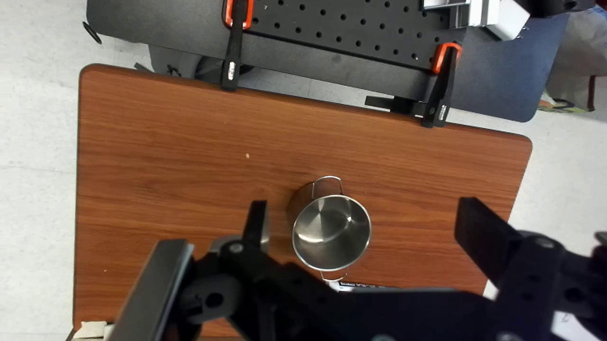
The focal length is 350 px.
### Does the camera see the spot at (308, 62) from a shorter distance than the spot at (45, 323)?
a: Yes b: No
a: Yes

### Guess how far the spot at (473, 28) is from the lens.
a: 46.3 cm b: 30.2 cm
a: 46.3 cm

### Which has the lower depth value, the spot at (222, 326) or the spot at (67, 309)?
a: the spot at (67, 309) b: the spot at (222, 326)
b: the spot at (222, 326)

### Quick one: depth of the spot at (481, 129)?
a: 77.5 cm b: 49.3 cm c: 121.9 cm d: 31.4 cm
b: 49.3 cm

### Tell me the distance between the camera and the spot at (412, 227).
a: 35.5 cm b: 24.8 cm c: 51.0 cm d: 73.1 cm
c: 51.0 cm

